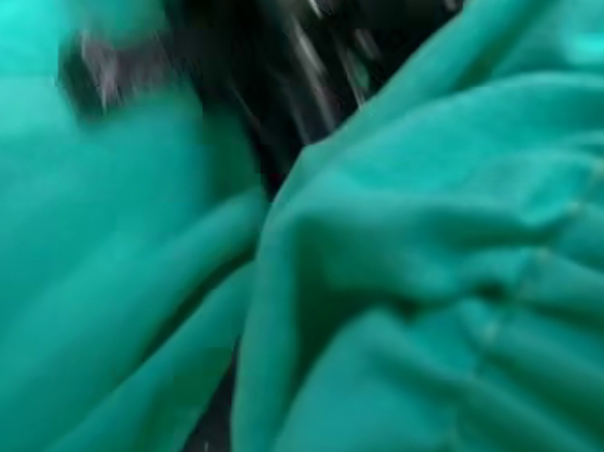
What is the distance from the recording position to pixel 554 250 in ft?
0.222

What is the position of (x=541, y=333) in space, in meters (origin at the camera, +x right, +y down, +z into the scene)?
(0.022, 0.010, 0.066)

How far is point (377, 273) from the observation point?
6.6cm

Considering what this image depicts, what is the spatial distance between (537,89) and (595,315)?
2.3cm

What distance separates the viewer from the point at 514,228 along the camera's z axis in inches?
2.64

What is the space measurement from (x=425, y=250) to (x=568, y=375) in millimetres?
17

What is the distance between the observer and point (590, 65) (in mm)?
73

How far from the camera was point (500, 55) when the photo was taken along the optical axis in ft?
0.254

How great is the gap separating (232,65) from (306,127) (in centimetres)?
2.1

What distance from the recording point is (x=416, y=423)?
6.4 cm

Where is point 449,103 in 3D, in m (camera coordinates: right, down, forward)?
(0.015, -0.012, 0.070)

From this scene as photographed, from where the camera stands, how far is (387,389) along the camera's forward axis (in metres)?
0.065

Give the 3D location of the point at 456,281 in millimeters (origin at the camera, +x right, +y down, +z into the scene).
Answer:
(14, 5, 66)

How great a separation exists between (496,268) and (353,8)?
57 mm

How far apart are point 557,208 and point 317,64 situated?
0.051m

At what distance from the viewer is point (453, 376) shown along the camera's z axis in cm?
6.5

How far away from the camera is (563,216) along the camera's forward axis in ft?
0.223
